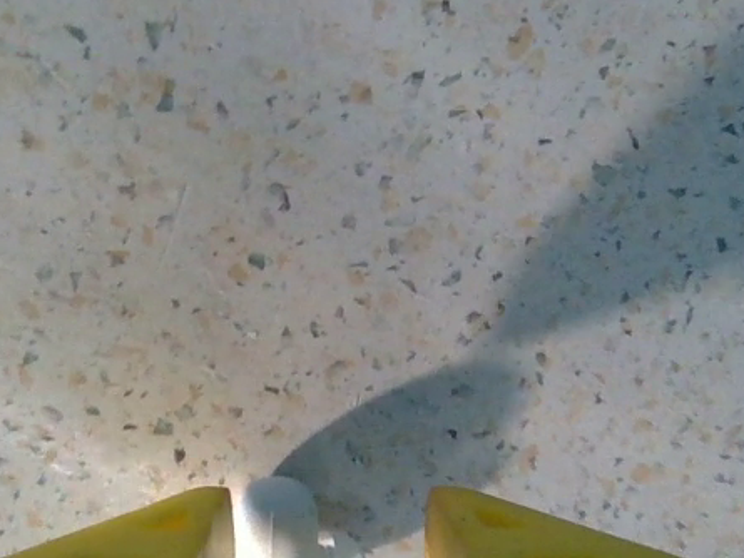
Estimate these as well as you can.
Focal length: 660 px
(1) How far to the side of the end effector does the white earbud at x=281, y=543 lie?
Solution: 0.7 centimeters left
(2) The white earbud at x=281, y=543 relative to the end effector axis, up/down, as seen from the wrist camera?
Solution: 0.6 centimeters down
